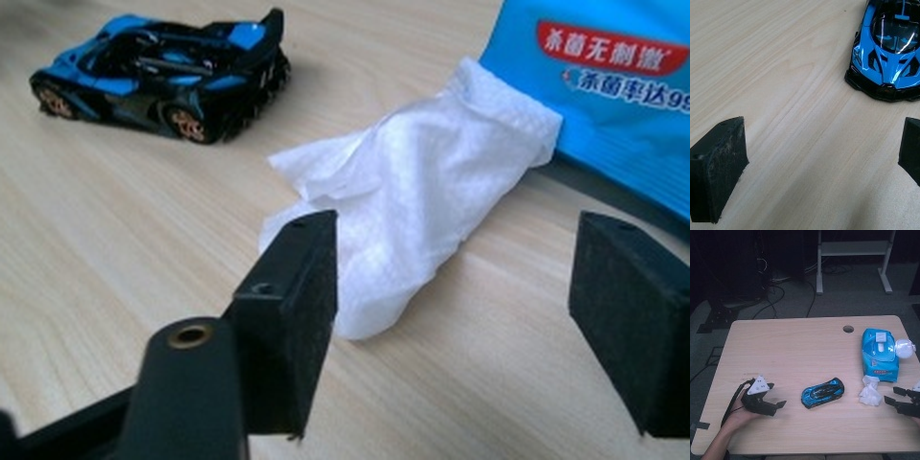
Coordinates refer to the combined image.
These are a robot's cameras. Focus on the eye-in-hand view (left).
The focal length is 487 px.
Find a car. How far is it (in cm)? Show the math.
Pixel: (166, 59)
Edges: (32, 86), (289, 74)
Size in pixels = √((289 - 32)² + (86 - 74)²) = 257 px
True size ≈ 12.7 cm
Distance from the camera = focal length × true size / size in pixels = 487 × 12.7 / 257 = 24.1 cm
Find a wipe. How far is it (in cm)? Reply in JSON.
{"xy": [416, 192], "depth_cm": 14.3}
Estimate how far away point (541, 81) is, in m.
0.166
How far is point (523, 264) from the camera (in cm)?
15.9
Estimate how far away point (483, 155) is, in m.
0.158
